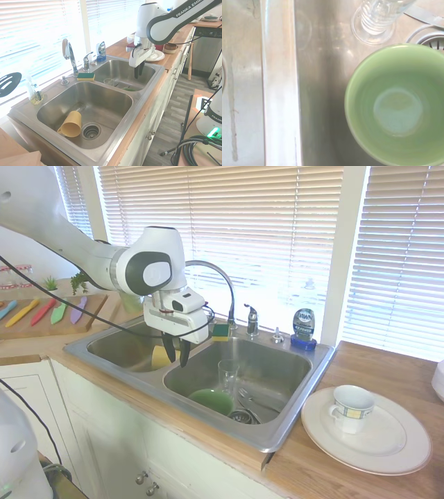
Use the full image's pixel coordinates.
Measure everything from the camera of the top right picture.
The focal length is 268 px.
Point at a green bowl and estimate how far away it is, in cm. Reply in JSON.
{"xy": [408, 104], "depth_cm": 40.4}
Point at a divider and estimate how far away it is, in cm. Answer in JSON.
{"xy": [278, 104], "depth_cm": 21.7}
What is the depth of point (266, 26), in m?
0.22
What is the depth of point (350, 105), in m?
0.34
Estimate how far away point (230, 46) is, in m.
0.43
